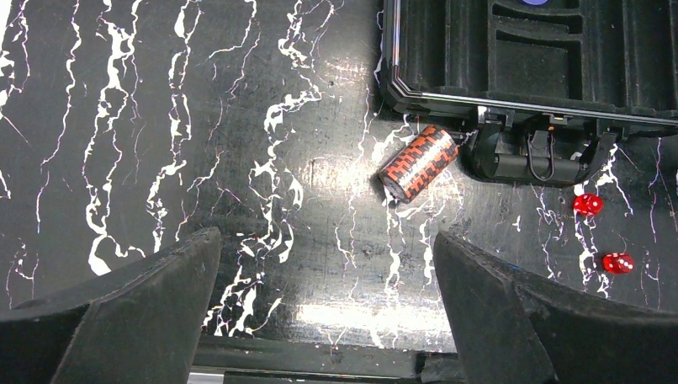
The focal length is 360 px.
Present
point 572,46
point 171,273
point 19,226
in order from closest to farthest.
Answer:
point 171,273
point 19,226
point 572,46

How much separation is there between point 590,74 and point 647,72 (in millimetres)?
61

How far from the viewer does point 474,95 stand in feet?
1.081

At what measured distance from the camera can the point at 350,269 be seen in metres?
0.342

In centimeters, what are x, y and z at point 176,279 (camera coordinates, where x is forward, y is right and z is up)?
(10.6, -4.8, -2.6)

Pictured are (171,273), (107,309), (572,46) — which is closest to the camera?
(107,309)

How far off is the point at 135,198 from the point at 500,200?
1.151 ft

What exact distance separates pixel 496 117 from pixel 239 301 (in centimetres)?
28.7

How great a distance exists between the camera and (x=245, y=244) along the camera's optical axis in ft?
1.084

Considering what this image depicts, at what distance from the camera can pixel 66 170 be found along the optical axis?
0.314m

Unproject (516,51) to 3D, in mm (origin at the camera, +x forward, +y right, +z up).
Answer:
(381, 185, 146)

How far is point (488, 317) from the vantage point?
0.328 ft

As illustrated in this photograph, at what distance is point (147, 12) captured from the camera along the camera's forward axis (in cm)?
33.9

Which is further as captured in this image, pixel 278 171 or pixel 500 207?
pixel 500 207

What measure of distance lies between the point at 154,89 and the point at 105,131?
0.058m

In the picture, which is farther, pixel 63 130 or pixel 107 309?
pixel 63 130

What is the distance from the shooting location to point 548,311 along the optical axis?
73 millimetres

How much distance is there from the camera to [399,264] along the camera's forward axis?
350 millimetres

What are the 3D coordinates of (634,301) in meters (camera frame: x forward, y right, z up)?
(0.381, 0.309, -0.114)

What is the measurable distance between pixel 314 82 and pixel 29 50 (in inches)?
10.22

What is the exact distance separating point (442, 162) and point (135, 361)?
29.2cm

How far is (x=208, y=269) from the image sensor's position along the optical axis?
0.134 m

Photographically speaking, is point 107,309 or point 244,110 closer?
point 107,309
